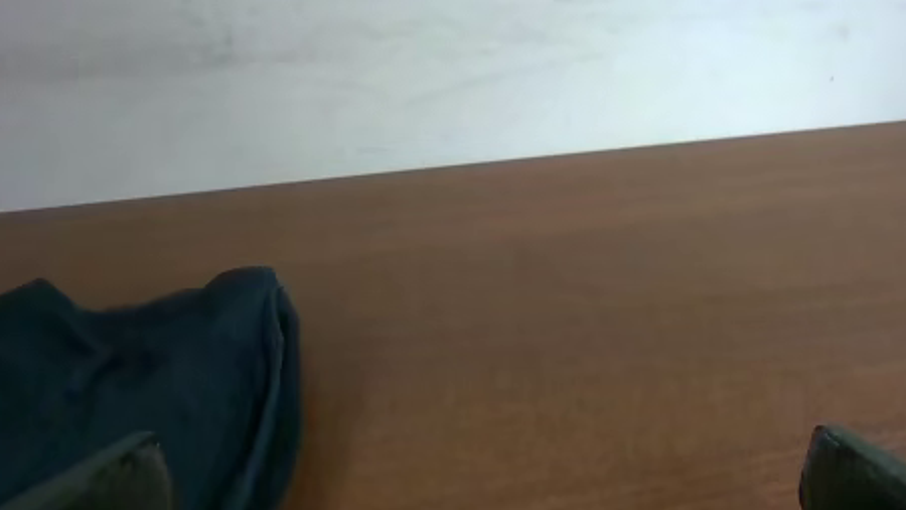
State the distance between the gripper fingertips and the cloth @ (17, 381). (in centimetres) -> About 33.4 centimetres
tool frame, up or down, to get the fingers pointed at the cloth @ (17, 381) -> Down
